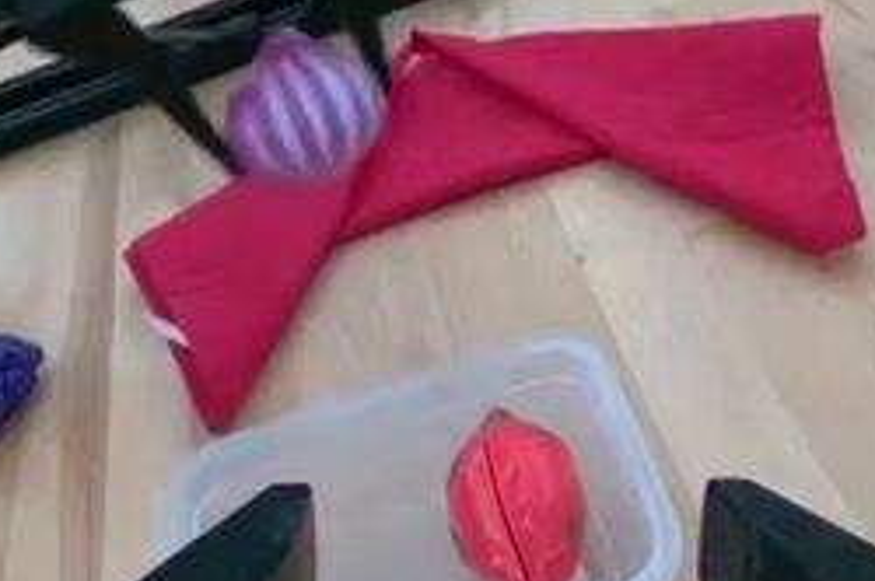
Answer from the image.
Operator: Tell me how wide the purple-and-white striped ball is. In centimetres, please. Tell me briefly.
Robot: The width of the purple-and-white striped ball is 4.3 cm.
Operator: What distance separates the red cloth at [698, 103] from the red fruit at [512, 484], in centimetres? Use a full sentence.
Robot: The red fruit at [512, 484] lies at a distance from the red cloth at [698, 103] of about 26.5 cm.
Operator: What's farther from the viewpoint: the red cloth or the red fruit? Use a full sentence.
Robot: When the red cloth and the red fruit are compared by camera distance, the farther is the red cloth.
